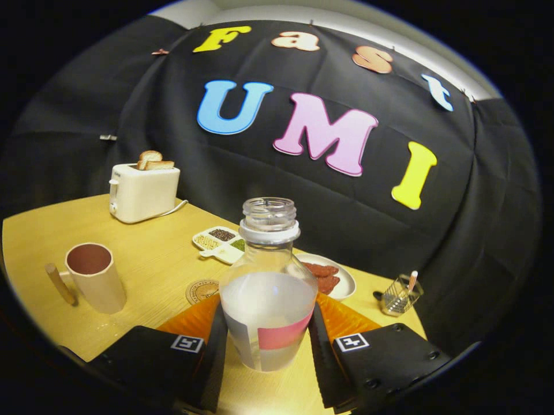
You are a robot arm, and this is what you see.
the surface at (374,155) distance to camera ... 24.3 in.
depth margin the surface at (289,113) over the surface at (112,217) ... 8.4 in.
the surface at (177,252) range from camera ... 14.9 in.
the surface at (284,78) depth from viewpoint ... 23.7 in.
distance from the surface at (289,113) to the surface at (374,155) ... 14.4 in.
